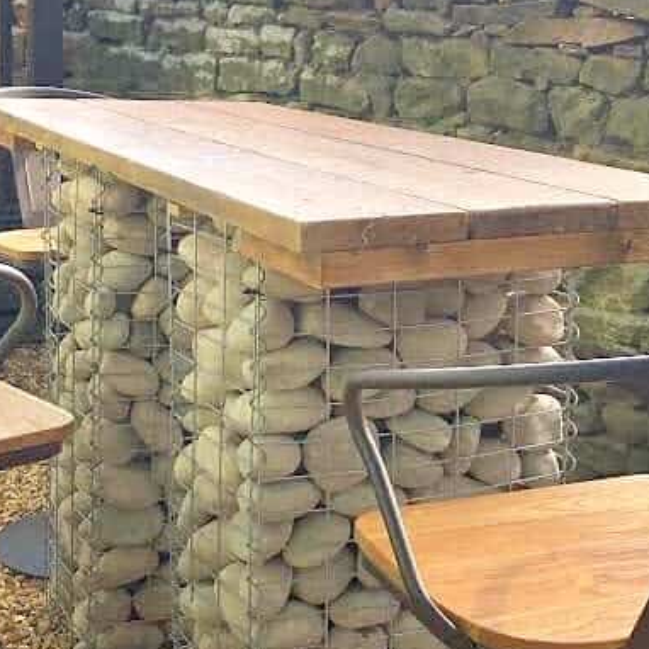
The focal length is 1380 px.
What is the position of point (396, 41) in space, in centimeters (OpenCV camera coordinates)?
(24, -95, 468)

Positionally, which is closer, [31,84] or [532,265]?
[532,265]

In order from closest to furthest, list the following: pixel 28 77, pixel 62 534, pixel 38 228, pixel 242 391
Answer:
pixel 242 391, pixel 62 534, pixel 38 228, pixel 28 77

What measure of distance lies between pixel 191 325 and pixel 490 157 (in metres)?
0.60

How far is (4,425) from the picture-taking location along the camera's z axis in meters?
1.91

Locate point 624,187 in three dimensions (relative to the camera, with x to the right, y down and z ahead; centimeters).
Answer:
(43, -20, 202)

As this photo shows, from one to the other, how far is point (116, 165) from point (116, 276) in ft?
1.74

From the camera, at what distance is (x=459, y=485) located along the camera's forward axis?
2.19 meters

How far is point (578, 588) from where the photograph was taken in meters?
1.49

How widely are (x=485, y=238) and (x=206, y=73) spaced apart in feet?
13.0

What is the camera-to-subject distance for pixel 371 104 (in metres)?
4.77

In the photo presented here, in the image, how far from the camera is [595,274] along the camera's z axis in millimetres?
4191

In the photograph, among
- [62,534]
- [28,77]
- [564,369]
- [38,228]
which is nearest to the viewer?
[564,369]

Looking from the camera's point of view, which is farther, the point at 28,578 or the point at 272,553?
the point at 28,578

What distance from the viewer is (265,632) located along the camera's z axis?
6.84 feet

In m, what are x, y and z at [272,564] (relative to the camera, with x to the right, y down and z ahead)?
(-0.08, 0.37, 2.09)

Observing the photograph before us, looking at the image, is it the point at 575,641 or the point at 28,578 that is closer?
the point at 575,641

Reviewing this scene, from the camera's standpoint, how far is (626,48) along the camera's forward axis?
13.2ft

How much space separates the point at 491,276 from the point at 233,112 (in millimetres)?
1155

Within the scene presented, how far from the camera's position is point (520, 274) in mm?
2221

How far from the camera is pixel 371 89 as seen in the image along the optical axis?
4760 millimetres

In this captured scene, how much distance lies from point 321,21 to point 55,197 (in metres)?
2.19

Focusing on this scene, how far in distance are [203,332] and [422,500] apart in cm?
46
